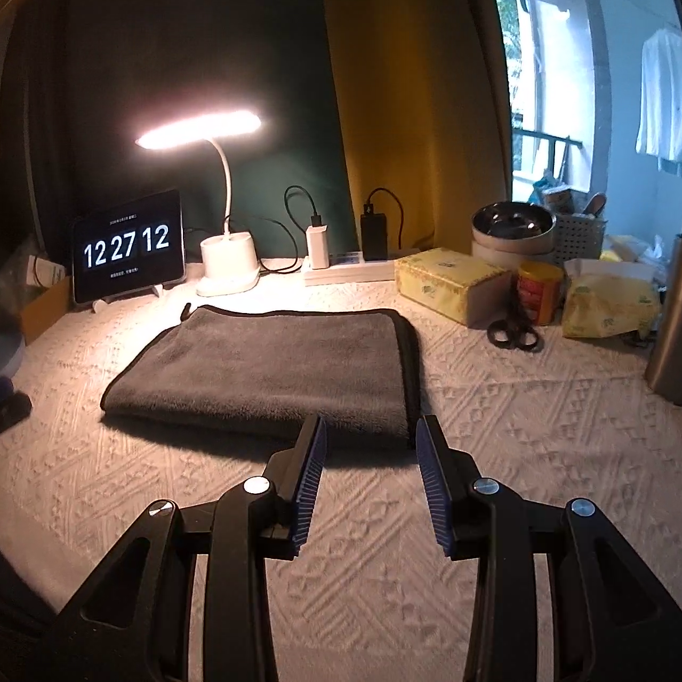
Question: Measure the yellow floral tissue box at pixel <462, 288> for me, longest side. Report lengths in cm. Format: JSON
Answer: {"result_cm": 15.0}

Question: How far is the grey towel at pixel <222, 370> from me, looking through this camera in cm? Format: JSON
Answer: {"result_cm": 29.6}

